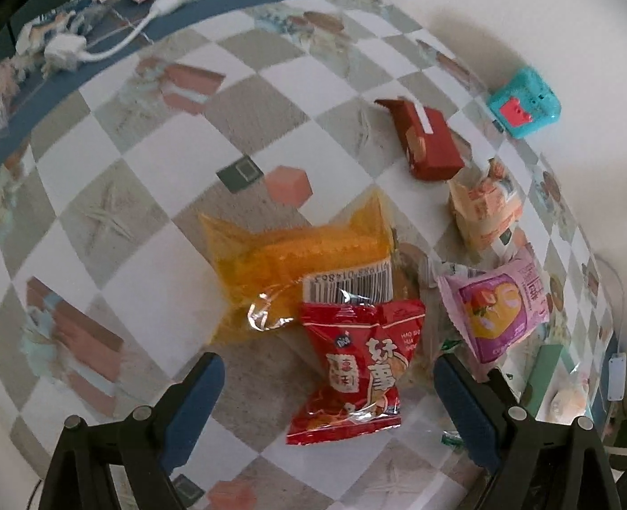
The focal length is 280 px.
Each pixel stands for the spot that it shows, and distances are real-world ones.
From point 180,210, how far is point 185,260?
0.03 metres

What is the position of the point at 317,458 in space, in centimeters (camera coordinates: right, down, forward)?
(0.1, 12.2, 13.4)

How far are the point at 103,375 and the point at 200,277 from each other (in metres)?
0.09

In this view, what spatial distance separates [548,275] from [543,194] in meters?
0.12

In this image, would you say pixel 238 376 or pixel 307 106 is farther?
pixel 307 106

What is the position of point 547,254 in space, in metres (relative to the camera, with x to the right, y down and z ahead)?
(0.284, -0.009, 0.247)

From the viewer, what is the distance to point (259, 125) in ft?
0.57

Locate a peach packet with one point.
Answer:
(485, 206)

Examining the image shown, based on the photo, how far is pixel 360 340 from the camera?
0.405 feet

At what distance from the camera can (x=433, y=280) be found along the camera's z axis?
0.554ft

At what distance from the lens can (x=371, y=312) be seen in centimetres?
13.1

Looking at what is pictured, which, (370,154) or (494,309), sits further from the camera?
(370,154)

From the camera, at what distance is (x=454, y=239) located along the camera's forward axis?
7.88 inches

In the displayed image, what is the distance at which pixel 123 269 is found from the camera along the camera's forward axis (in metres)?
0.13

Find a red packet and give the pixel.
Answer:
(355,371)

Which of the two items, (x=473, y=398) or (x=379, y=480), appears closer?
(x=473, y=398)

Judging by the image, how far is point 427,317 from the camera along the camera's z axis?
0.17m

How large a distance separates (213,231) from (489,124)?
346mm

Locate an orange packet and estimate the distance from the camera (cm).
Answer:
(301, 259), 11.1 cm

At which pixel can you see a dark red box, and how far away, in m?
[427,141], 0.185 m

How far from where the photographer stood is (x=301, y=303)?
0.12 metres

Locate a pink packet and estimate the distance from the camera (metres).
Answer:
(493, 313), 0.124 metres
